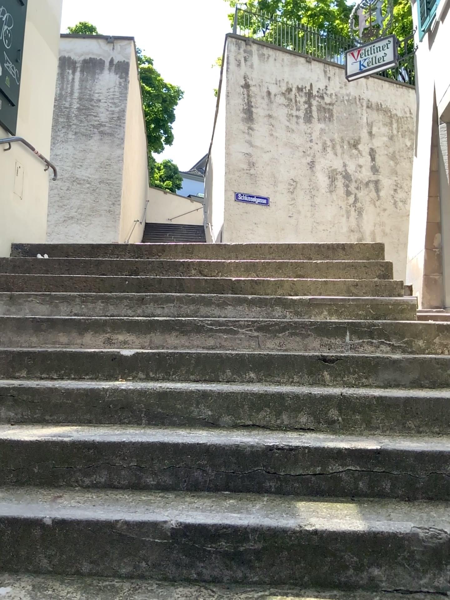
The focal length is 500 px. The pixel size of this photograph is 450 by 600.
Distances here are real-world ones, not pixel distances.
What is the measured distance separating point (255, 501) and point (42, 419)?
0.93 meters

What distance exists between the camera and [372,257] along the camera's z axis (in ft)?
11.9

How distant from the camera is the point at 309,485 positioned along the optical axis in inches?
66.6

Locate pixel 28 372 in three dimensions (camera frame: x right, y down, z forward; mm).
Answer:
(-918, 345, 2320)

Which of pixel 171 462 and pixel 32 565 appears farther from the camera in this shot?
pixel 171 462

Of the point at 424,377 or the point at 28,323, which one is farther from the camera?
the point at 28,323

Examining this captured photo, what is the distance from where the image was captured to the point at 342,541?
138 cm

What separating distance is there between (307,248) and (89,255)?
170cm

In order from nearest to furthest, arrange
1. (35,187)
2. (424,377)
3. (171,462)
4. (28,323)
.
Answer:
(171,462), (424,377), (28,323), (35,187)

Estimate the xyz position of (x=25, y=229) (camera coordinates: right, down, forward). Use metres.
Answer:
(-1.69, -0.58, 4.23)

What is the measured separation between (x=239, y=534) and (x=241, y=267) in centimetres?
236

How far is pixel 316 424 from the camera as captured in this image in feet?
6.37

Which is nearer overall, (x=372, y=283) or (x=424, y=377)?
(x=424, y=377)

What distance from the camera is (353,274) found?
3.43 meters

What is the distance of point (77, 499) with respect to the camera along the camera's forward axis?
5.21 feet

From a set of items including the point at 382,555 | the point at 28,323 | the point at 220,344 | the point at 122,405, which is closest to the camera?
the point at 382,555

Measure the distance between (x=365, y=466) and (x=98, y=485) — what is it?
916 mm

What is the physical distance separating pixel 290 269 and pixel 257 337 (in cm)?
102

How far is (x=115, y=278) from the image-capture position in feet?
11.2

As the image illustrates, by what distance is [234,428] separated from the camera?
6.25 feet

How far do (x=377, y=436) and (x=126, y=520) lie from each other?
94 centimetres

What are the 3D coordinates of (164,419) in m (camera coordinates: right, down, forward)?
(-0.25, 0.48, 1.99)

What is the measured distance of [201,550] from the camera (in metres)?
1.40
